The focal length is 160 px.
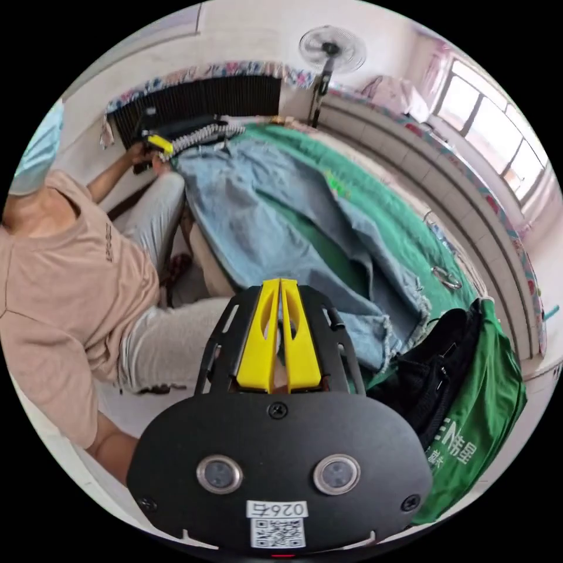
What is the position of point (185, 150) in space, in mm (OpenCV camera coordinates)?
(-452, -619, 526)

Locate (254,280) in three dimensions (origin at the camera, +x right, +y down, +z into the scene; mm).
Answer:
(-60, -11, 346)

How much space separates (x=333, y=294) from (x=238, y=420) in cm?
32.8

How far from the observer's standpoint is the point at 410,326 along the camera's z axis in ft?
1.15

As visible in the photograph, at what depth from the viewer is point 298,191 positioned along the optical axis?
501 millimetres

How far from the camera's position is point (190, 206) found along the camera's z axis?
0.41m

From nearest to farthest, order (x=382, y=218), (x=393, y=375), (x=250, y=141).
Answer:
1. (x=393, y=375)
2. (x=382, y=218)
3. (x=250, y=141)

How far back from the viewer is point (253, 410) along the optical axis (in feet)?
0.14

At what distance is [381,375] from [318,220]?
1.413 feet

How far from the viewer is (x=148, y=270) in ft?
1.16

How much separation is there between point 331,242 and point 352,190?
1.010ft

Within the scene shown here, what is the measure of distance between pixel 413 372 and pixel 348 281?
0.816 feet

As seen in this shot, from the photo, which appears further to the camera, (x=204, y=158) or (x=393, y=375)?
(x=204, y=158)

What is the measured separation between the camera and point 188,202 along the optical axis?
42.5cm

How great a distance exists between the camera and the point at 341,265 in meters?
0.40

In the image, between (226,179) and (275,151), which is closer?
(226,179)

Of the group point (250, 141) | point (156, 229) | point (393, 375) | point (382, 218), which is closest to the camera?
point (393, 375)

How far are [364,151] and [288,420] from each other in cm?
181.1

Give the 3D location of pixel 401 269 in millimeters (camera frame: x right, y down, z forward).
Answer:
(351, -46, 413)

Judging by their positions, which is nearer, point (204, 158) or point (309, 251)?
point (309, 251)

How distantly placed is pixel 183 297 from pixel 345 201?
833mm

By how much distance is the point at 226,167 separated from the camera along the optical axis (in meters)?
0.47

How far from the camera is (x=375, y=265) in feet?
1.34
